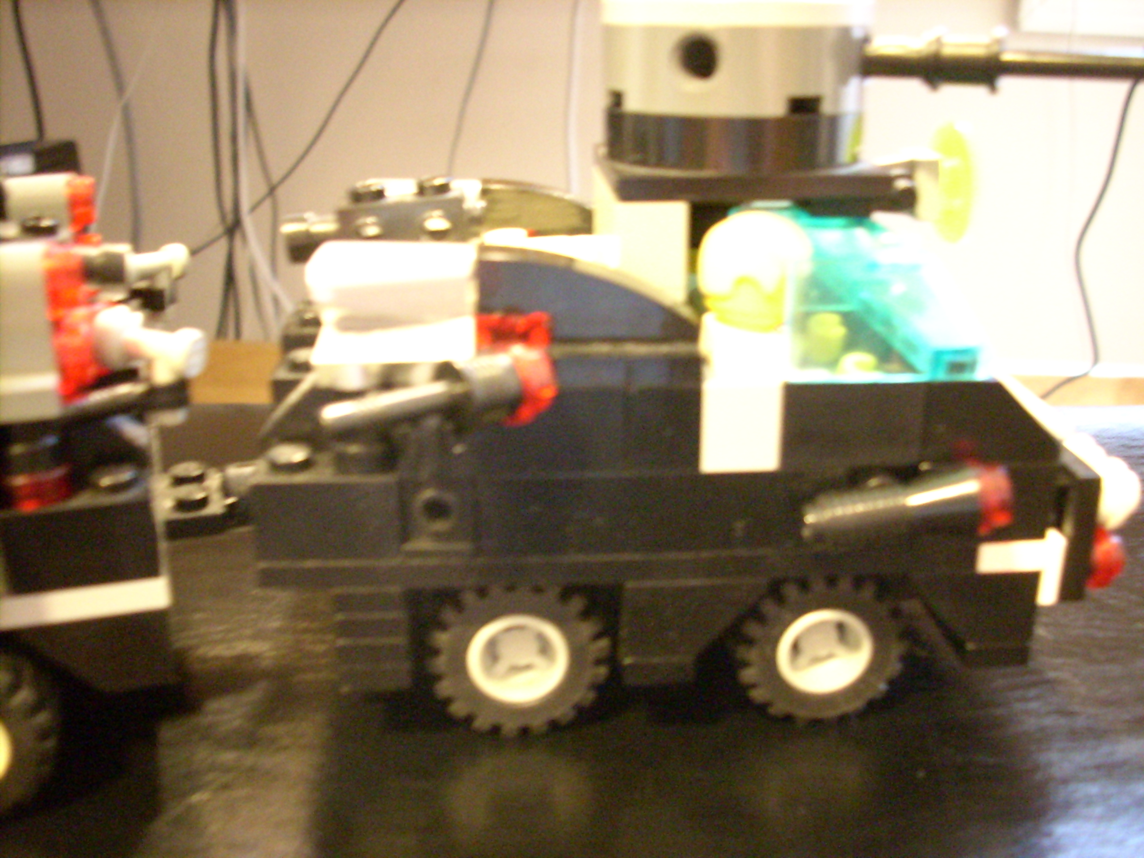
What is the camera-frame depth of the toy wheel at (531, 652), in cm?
14.7
